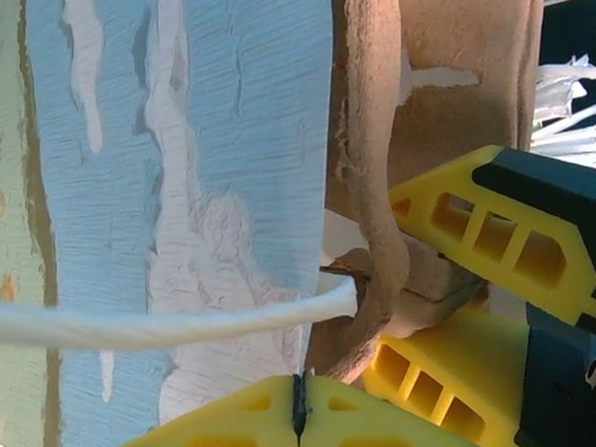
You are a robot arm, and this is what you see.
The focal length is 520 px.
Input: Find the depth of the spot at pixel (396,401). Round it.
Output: It's roughly 0.14 m from the lens.
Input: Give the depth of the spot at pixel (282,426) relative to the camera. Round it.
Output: It's roughly 0.07 m from the lens.
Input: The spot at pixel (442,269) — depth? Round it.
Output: Roughly 0.13 m from the viewpoint.
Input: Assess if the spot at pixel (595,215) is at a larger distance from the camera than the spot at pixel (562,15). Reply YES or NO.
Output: NO
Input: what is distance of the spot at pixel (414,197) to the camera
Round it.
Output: Somewhere near 0.13 m.
